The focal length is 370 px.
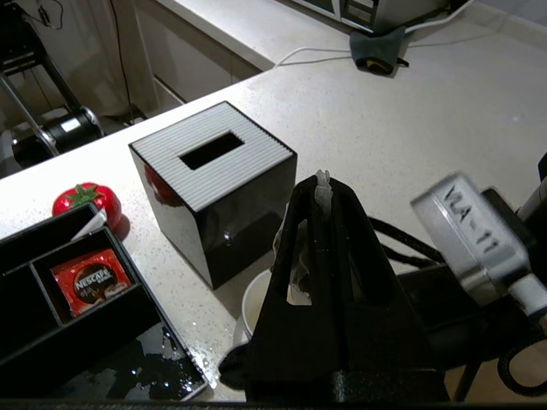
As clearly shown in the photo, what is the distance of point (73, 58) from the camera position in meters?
1.634

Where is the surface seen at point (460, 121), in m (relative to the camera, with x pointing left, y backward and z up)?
(-0.355, -0.687, 0.160)

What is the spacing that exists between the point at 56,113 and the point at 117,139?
1.259 metres

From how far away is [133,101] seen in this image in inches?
73.00

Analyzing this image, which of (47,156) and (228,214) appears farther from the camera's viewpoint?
(47,156)

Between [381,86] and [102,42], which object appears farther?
[102,42]

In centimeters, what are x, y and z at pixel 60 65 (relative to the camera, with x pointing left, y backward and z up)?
(89.2, -161.1, 58.6)

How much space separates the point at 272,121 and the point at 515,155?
434mm

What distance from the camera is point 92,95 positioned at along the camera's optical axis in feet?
5.848

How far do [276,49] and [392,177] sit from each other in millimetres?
438

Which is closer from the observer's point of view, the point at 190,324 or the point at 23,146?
the point at 190,324

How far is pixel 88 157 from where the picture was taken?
616mm

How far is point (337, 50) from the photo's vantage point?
0.843m

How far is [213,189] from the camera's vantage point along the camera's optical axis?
1.211 ft

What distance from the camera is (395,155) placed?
2.052ft

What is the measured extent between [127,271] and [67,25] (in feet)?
4.985

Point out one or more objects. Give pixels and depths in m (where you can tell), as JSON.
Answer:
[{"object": "cup", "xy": [254, 302]}, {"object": "tea bag", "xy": [296, 259]}, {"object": "black tissue box", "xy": [214, 188], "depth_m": 0.370}]

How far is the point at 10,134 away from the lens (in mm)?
1568
